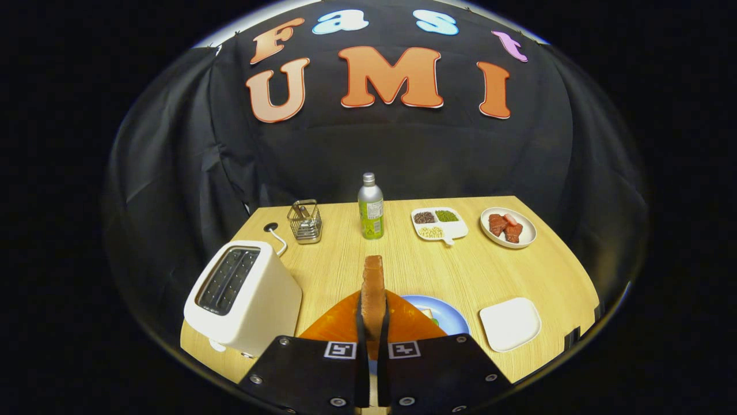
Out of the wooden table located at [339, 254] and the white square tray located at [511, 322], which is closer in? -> the white square tray
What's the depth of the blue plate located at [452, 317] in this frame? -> 10.7 inches
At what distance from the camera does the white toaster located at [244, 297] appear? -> 6.5 inches
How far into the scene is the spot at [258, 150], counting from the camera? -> 26.9 inches
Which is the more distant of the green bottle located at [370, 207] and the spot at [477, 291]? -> the green bottle located at [370, 207]
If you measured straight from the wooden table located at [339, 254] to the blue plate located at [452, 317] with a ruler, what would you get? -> 12.3 inches
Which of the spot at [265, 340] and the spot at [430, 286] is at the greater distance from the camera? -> the spot at [430, 286]
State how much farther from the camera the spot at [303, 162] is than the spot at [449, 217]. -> 5.5 inches
